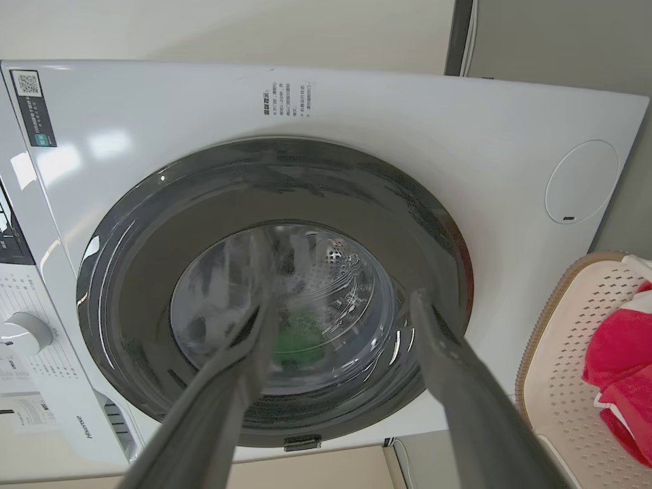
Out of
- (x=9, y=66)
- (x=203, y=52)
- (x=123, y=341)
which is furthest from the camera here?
(x=203, y=52)

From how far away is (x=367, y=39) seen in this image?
24.06 inches

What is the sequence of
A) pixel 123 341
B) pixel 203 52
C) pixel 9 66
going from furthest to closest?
pixel 203 52
pixel 123 341
pixel 9 66

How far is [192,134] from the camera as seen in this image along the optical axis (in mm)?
331

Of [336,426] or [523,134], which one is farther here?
[336,426]

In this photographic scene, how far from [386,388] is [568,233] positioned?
357 mm

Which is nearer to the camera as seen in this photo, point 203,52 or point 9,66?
point 9,66

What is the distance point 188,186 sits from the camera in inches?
12.46

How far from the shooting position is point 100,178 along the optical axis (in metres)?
0.343

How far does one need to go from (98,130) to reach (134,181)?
2.19 inches

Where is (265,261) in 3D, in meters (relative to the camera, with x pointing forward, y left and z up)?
(0.457, 0.082, -0.023)

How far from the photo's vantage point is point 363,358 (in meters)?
0.527

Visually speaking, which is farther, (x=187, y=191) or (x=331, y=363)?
(x=331, y=363)

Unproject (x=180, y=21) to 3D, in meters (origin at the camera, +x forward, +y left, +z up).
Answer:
(0.570, 0.252, 0.386)

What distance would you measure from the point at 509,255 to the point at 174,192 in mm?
428

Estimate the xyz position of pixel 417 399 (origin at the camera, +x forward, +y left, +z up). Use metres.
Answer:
(0.585, -0.163, -0.277)

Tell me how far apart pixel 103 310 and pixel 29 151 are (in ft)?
0.584

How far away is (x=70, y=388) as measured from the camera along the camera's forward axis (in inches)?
19.07

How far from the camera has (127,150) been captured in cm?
33.1

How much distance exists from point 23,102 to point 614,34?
726mm

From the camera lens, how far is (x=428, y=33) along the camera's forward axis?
0.620 meters

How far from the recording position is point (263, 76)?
31.3 centimetres

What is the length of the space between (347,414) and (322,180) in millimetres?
409
